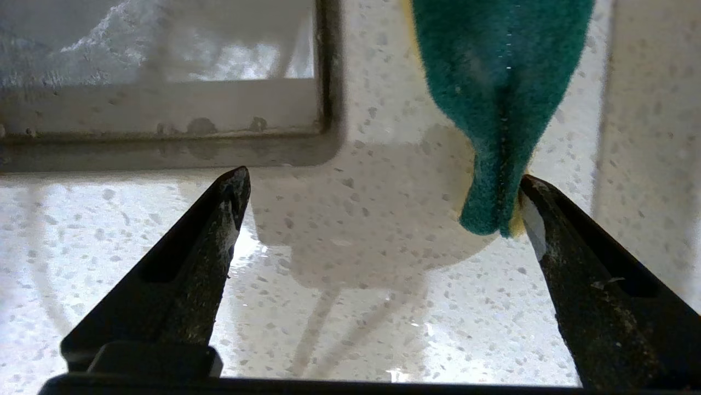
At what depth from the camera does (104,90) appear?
0.455 feet

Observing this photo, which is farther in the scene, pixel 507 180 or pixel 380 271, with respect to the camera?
pixel 380 271

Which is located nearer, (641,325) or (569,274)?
(641,325)

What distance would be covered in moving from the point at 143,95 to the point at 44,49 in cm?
3.9

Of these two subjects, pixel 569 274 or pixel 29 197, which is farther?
pixel 29 197

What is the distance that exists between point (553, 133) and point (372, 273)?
0.090 m

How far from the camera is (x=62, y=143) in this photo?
0.142 meters

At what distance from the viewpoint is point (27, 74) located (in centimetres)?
13.7

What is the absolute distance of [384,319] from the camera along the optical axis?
0.148 m

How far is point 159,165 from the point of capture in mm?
140

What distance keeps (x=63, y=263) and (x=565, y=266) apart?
0.177 metres

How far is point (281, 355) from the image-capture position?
0.488 ft

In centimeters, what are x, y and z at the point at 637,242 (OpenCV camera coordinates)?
(10.5, 1.6, 13.0)

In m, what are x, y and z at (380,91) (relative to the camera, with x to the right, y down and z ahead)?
(0.011, -0.040, 0.135)

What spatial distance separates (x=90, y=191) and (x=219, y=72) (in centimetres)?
6.8

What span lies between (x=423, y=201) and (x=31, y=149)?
0.515 ft

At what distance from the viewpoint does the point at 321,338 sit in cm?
14.8

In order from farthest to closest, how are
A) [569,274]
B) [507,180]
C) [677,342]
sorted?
[507,180], [569,274], [677,342]

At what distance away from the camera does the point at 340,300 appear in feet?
0.479

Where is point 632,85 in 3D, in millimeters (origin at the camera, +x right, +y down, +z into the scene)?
(104, -41, 131)

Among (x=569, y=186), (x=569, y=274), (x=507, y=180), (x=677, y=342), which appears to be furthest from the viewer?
(x=569, y=186)

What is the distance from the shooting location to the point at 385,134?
0.138 meters

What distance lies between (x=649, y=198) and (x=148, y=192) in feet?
0.611
